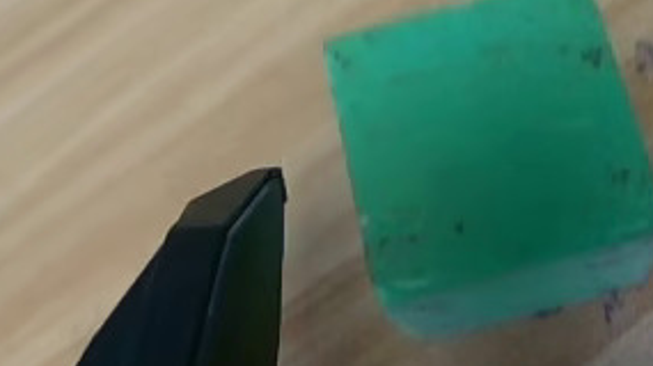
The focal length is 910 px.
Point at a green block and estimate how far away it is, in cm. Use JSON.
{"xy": [498, 154], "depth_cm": 12.0}
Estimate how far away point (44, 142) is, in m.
0.174
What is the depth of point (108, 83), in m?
0.177
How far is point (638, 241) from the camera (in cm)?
11.7
